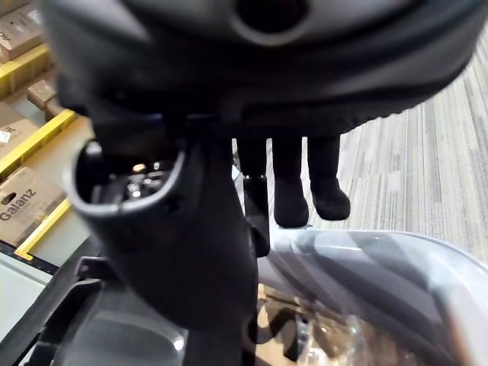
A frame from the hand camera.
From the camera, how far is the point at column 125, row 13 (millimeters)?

That's 37 millimeters.

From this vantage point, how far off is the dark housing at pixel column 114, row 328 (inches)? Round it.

It's about 6 inches away.

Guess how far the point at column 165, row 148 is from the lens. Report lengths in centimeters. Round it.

The depth is 5 centimeters.

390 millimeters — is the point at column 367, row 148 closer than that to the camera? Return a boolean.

False

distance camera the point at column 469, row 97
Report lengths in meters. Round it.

I'd say 0.76 meters.

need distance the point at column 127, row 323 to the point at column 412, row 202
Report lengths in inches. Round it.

Around 31 inches.

